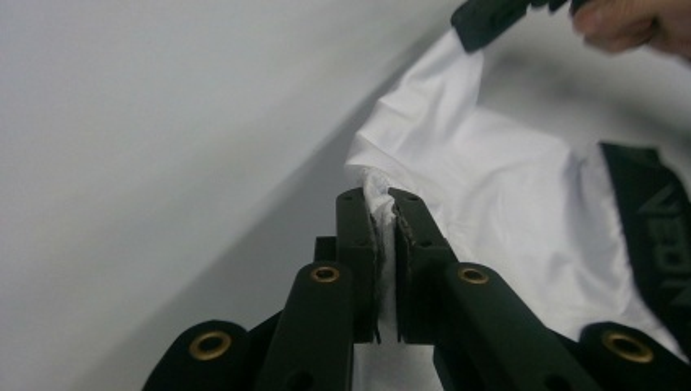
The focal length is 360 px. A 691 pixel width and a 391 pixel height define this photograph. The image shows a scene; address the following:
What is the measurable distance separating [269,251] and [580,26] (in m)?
0.226

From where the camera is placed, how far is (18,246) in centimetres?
14.3

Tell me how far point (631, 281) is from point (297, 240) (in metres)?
0.184

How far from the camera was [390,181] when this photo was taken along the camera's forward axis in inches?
5.39

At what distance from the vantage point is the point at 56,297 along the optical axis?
0.137m

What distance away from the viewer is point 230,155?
0.186 m

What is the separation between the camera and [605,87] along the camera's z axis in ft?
1.034

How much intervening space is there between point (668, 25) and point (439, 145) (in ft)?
0.493

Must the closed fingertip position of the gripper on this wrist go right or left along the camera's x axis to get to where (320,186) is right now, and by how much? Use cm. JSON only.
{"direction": "left", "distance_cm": 2.3}

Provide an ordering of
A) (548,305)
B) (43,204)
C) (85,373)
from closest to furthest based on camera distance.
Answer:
(85,373) → (43,204) → (548,305)

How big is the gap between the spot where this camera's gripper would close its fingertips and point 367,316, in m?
0.040

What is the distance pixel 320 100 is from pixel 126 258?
5.40 inches

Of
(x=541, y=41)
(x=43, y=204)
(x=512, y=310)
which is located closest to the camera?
(x=512, y=310)

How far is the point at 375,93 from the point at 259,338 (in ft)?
0.664

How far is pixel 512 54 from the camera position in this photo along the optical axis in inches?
11.99

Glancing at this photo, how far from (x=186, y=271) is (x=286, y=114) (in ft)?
0.341

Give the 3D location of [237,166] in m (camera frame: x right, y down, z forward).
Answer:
(-0.056, -0.015, 0.183)

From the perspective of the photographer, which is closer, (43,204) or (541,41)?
(43,204)

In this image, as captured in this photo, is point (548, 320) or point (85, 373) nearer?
point (85, 373)

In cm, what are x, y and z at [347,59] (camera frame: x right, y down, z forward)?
(0.2, -9.6, 24.9)

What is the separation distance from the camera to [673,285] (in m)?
0.188

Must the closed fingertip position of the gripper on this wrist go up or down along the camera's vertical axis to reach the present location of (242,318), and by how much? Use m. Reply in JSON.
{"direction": "down", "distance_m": 0.045}

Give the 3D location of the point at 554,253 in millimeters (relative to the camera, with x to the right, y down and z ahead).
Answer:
(116, 32, 195)

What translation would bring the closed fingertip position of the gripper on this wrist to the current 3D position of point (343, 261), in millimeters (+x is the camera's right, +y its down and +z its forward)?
(-10, 7, -34)

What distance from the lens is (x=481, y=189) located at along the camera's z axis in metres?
0.202

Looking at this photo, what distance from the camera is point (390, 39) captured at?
27.4cm

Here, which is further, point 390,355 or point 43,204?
point 43,204
